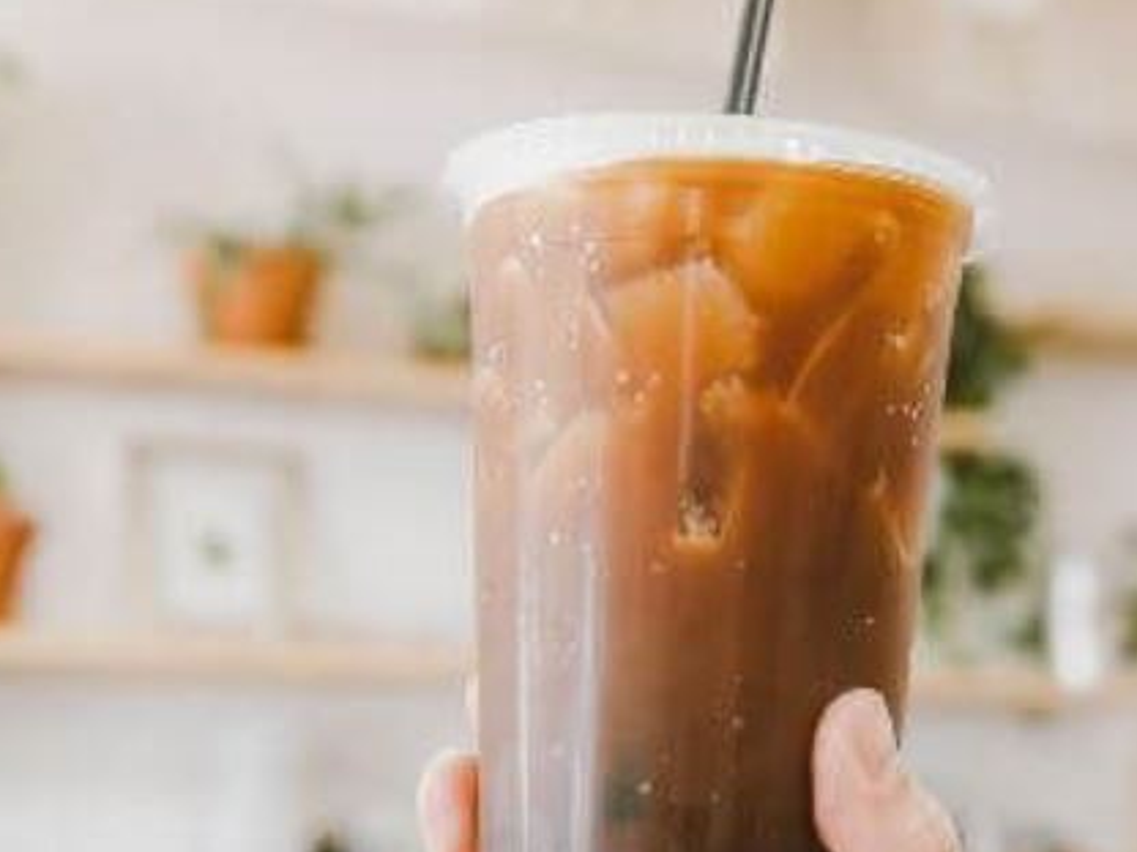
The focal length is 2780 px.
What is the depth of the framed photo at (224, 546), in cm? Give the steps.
Edges: (214, 440), (213, 629)
Actual span ≈ 29.7 cm
Span in pixels = √((214 − 213)² + (629 − 440)²) = 189 px
Distance = focal length × actual span / span in pixels = 2780 × 29.7 / 189 = 436.9 cm
